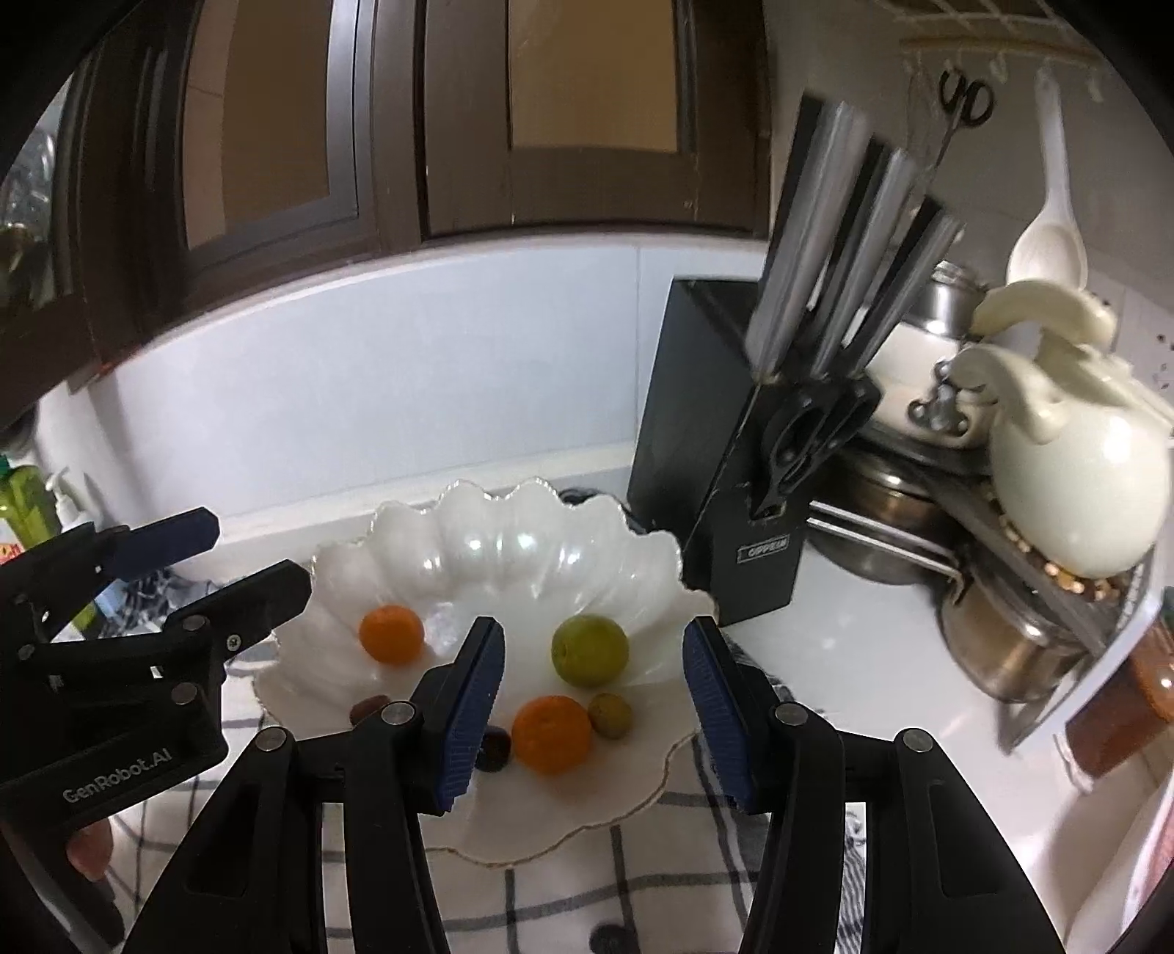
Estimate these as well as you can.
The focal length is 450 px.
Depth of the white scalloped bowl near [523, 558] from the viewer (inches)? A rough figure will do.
14 inches from the camera.
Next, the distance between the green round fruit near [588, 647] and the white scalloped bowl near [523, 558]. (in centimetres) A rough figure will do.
Around 12 centimetres.
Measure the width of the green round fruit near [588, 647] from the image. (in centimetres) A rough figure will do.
Just about 5 centimetres.
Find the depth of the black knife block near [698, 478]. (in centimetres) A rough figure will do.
Close to 27 centimetres.
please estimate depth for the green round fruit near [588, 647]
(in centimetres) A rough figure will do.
The green round fruit near [588, 647] sits about 26 centimetres away.
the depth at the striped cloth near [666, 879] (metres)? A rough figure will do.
Roughly 0.18 metres.
